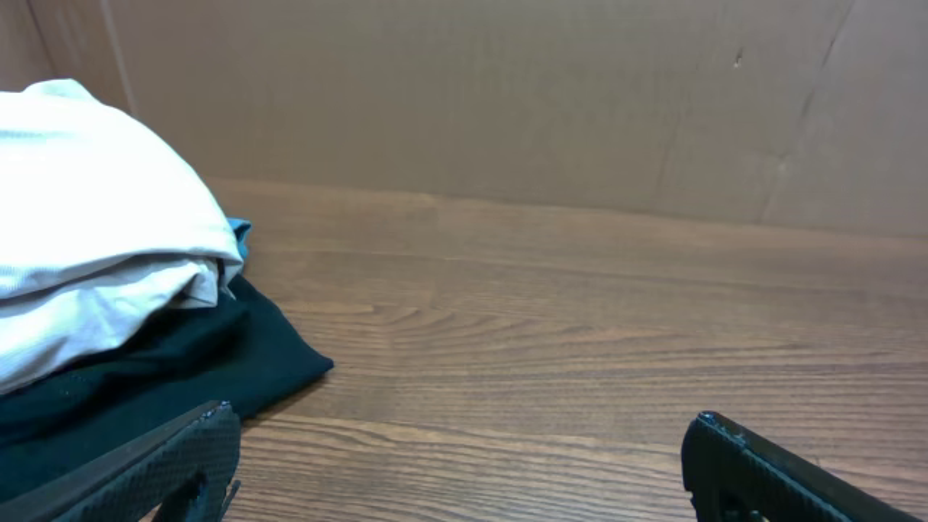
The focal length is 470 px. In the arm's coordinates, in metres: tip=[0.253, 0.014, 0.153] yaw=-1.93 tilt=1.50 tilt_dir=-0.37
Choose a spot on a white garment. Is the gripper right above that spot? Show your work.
White garment: at (118, 239)
Where the gripper would land: below the picture
Gap right in the picture ≈ -0.174 m
Gap up in the picture ≈ 0.147 m
Picture right, in the arm's axes = (cos(yaw), sin(yaw)) = (cos(-1.93), sin(-1.93)) = (-0.352, -0.936)
Picture up, in the arm's axes = (-sin(yaw), cos(yaw)) = (0.936, -0.352)
Move = gap right × picture right + gap up × picture up = -0.174 × (-0.352, -0.936) + 0.147 × (0.936, -0.352) = (0.199, 0.111) m
Target = tip + move = (0.253, 0.014) + (0.199, 0.111) = (0.452, 0.125) m
Length of the move = √(0.199² + 0.111²) = 0.228 m
Lined up (within 0.02 m)? 0.228 ≥ 0.02, so no
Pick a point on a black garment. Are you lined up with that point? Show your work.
Black garment: at (226, 353)
Where the gripper would land: below the picture
Gap right in the picture ≈ -0.137 m
Gap up in the picture ≈ 0.158 m
Picture right, in the arm's axes = (cos(yaw), sin(yaw)) = (cos(-1.93), sin(-1.93)) = (-0.352, -0.936)
Picture up, in the arm's axes = (-sin(yaw), cos(yaw)) = (0.936, -0.352)
Move = gap right × picture right + gap up × picture up = -0.137 × (-0.352, -0.936) + 0.158 × (0.936, -0.352) = (0.196, 0.073) m
Target = tip + move = (0.253, 0.014) + (0.196, 0.073) = (0.449, 0.087) m
Length of the move = √(0.196² + 0.073²) = 0.209 m
Lined up (within 0.02 m)? 0.209 ≥ 0.02, so no
